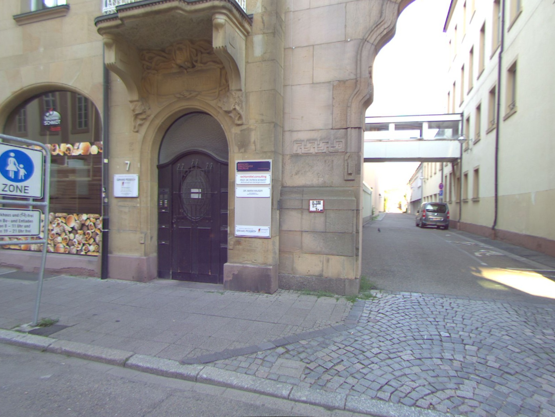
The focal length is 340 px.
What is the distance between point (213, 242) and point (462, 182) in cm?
1951

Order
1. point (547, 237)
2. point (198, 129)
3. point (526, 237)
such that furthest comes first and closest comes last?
point (526, 237)
point (547, 237)
point (198, 129)

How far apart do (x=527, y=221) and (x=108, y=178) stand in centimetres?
1189

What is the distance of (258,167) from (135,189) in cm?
245

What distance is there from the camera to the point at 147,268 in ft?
20.8

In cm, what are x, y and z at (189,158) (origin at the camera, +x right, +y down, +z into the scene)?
(-159, -86, 623)

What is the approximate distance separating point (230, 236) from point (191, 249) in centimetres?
99

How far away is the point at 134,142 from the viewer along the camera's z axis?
20.3 feet

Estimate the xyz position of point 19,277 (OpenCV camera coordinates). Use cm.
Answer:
(-499, 128, 665)

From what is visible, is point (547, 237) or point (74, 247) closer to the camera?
point (74, 247)

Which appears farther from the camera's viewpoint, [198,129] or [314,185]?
[198,129]

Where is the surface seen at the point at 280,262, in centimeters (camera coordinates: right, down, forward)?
(5, 86, 564)

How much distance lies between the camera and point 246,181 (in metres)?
5.53

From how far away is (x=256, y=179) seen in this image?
5468mm

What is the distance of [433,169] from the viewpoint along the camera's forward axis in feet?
114

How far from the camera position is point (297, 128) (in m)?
5.70

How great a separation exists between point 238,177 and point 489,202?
1362cm

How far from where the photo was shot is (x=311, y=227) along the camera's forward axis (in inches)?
217

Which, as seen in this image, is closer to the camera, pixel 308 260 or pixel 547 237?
pixel 308 260

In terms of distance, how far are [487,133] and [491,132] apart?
62 cm

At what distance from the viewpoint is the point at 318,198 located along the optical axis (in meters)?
5.48

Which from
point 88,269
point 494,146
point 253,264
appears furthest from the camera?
point 494,146

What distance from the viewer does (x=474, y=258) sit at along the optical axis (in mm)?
8313
